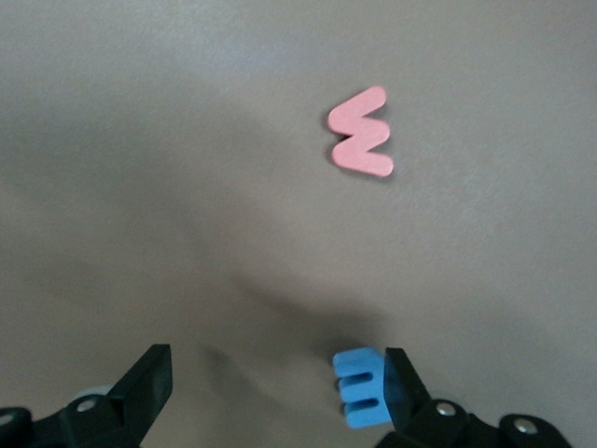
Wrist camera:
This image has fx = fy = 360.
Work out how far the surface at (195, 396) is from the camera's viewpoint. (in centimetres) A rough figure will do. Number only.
17
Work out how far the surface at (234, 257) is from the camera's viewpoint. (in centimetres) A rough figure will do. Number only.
16
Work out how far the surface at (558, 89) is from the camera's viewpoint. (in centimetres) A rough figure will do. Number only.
15
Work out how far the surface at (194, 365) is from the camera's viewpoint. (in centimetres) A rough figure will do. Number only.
17
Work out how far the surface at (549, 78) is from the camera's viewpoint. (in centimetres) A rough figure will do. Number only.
15
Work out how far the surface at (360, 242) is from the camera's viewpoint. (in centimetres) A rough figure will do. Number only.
16
